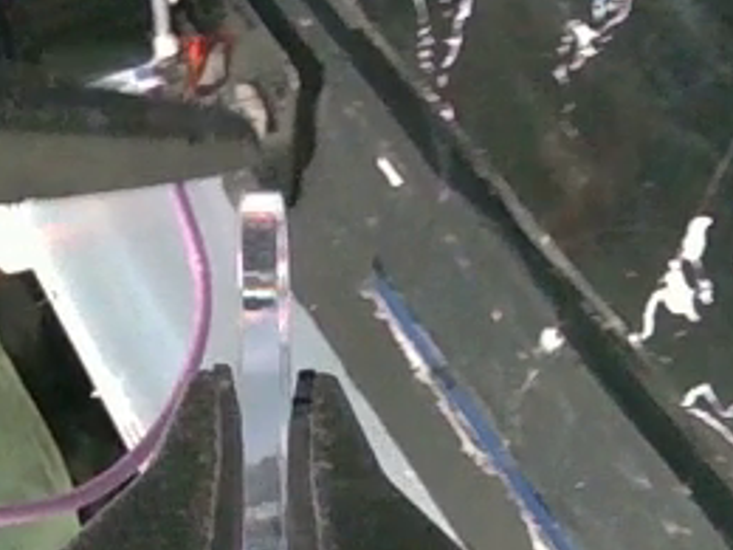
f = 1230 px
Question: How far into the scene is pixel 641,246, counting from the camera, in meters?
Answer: Approximately 0.253m

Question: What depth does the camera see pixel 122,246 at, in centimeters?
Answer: Approximately 66.8cm

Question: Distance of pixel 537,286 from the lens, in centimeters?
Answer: Approximately 30.5cm

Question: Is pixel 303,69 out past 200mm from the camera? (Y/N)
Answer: Y

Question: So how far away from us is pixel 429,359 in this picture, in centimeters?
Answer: Approximately 36.6cm

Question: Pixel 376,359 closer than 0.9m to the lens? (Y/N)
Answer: Y

